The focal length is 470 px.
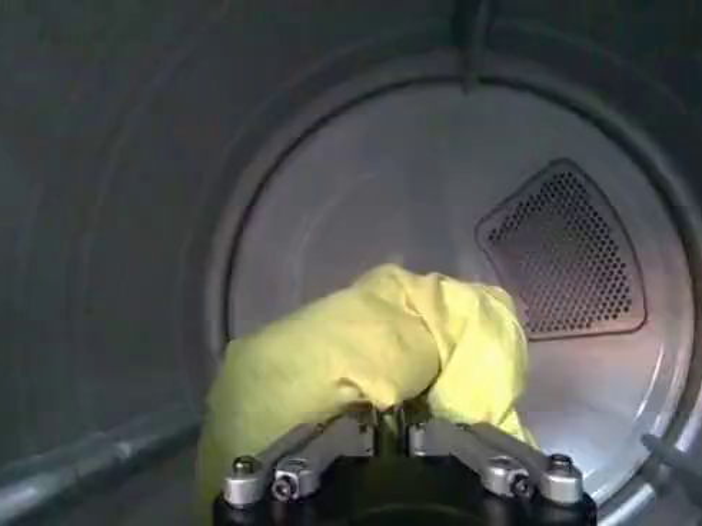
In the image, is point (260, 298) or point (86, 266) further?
point (260, 298)

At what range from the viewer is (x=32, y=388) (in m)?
0.364

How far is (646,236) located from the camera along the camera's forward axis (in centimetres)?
56.8

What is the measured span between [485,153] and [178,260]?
410 millimetres

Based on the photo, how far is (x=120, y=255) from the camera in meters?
0.460

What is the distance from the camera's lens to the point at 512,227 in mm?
615

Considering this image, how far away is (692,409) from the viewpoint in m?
0.528

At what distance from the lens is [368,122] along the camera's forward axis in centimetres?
63.6

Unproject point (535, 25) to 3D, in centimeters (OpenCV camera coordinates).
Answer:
(20.4, -26.3, 51.9)

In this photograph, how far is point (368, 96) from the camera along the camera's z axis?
622 millimetres

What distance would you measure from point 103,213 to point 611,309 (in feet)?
1.903

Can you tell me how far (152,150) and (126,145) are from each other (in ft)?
0.103

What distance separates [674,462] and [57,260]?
0.633 metres

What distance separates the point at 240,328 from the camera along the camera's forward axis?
63.8 cm

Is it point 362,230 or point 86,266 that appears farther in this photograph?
point 362,230

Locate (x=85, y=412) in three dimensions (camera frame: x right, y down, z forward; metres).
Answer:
(-0.232, 0.130, 0.411)

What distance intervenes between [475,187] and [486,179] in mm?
18

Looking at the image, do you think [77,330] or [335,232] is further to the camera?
[335,232]

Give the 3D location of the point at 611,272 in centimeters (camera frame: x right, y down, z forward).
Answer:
(32.5, 1.2, 58.2)

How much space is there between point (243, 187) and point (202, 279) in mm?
129

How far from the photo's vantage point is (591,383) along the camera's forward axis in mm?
582
